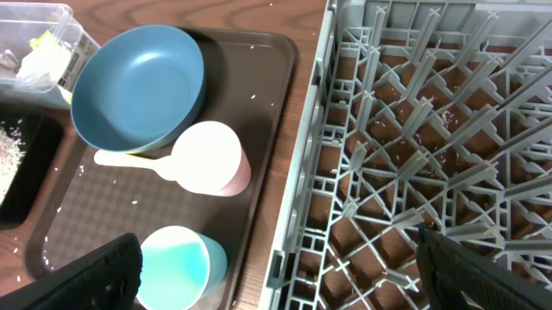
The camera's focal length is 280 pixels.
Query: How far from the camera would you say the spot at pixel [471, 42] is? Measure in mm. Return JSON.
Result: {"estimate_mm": 330}
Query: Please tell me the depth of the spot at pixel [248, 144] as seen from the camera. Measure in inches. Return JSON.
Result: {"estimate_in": 14.7}
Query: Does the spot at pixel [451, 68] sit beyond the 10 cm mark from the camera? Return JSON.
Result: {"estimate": true}
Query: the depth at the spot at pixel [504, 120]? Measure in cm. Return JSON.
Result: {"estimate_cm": 31.1}
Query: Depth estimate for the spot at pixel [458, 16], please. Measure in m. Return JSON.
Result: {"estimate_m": 0.339}
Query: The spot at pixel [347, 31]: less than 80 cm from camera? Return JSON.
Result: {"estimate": true}
